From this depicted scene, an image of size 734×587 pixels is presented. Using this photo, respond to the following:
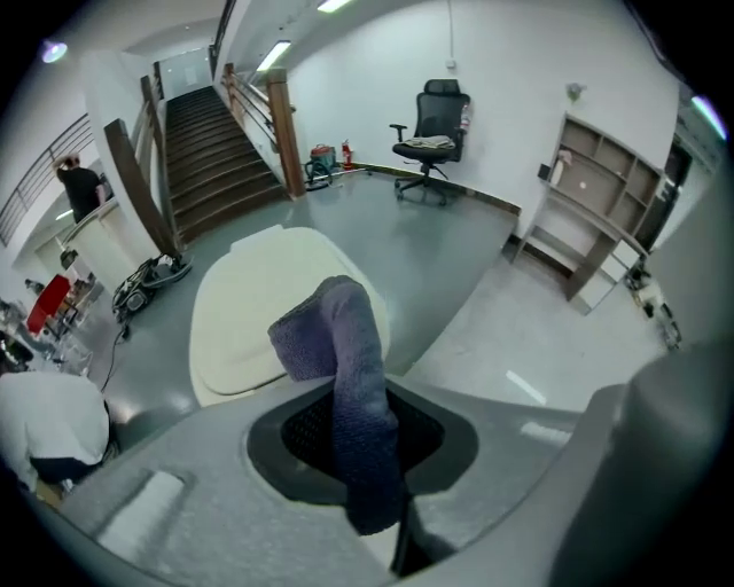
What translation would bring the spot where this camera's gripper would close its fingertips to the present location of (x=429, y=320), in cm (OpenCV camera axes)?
(22.9, 5.6, 49.6)

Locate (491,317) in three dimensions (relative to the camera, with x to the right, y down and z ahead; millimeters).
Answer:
(767, 160, 907)

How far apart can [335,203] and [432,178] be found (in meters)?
1.209

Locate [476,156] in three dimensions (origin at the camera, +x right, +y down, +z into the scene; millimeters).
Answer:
(1078, -1297, 1248)

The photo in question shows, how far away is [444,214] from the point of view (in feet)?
3.993

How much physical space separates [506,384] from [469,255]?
2.303ft

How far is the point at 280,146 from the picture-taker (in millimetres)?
1256

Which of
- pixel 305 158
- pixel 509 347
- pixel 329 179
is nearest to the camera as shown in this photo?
pixel 509 347

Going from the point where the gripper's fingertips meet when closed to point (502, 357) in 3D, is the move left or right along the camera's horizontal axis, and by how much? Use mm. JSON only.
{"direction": "right", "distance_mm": 719}

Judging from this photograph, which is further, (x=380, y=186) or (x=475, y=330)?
(x=380, y=186)

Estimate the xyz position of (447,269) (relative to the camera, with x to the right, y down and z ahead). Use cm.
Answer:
(40.2, -10.0, 78.8)

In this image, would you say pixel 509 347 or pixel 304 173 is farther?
pixel 304 173

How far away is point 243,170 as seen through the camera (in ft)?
5.008

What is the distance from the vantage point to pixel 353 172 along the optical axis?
227.9 centimetres

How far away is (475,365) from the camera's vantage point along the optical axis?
73.0 centimetres

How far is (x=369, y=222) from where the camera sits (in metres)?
1.139

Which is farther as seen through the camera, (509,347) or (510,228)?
(510,228)

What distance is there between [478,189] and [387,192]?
37.50 inches

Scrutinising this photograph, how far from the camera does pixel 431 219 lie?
3.792 feet

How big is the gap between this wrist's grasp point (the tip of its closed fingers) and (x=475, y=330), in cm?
97.8

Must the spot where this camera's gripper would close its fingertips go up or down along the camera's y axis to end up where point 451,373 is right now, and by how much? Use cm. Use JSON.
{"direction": "down", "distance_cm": 33.6}

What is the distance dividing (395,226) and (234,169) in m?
1.993

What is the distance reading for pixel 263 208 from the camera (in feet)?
5.034

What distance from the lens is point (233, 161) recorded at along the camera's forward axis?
1508 mm

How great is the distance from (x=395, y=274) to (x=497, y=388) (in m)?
0.741

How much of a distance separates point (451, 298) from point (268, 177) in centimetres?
217.2

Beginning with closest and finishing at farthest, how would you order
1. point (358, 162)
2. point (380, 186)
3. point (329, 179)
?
point (380, 186) < point (329, 179) < point (358, 162)
